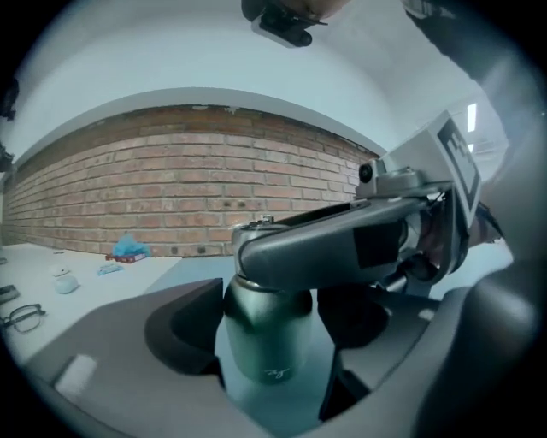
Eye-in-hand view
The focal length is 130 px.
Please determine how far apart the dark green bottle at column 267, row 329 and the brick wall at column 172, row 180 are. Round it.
About 22 inches.

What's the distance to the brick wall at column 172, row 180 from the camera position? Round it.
About 16 inches.

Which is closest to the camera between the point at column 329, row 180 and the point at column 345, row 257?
The point at column 345, row 257.

